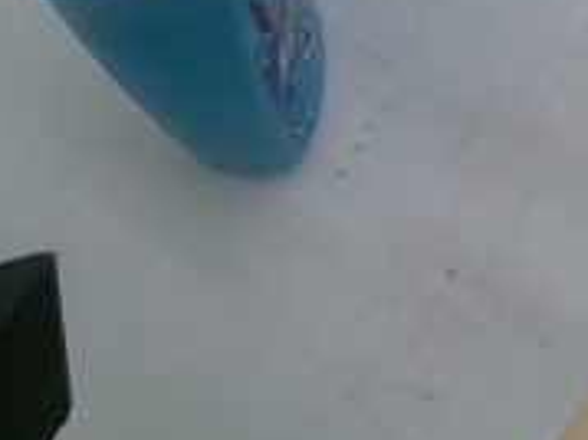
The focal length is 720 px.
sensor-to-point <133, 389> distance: 26.8cm
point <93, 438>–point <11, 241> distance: 8.3cm
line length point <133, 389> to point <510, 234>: 15.1cm
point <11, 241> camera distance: 28.3cm
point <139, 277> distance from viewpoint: 27.4cm
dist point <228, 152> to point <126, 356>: 9.4cm
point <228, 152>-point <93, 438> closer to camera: Point <228, 152>
